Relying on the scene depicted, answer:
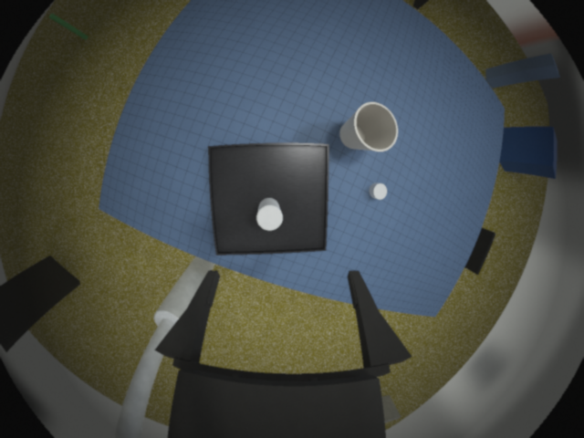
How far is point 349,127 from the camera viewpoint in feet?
0.995

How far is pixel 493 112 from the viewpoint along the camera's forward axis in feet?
1.331

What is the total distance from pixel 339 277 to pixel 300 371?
1.479m

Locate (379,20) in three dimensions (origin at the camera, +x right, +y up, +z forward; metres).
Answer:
(0.231, 0.526, 0.308)

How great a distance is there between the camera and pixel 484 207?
0.484 m

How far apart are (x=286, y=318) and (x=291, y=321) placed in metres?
0.041

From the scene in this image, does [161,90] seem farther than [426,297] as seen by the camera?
No

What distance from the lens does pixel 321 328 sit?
125.6 centimetres

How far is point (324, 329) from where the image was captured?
49.67 inches

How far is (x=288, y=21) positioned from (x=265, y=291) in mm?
1214

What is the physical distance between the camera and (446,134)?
0.404 meters

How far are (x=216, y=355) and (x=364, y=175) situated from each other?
158.5cm

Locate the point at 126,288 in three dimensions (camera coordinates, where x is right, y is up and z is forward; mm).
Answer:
(-1163, -490, 1012)

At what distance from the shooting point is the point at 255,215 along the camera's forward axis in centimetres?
39.1

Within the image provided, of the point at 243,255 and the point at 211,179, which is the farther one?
the point at 243,255

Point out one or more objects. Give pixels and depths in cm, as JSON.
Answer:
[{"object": "cylinder", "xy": [269, 214], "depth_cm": 30.4}, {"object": "tray", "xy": [260, 181], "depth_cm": 37.7}, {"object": "cup", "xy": [370, 129], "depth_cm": 35.5}]

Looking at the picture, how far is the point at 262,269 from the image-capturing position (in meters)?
0.423

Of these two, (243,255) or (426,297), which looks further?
(426,297)
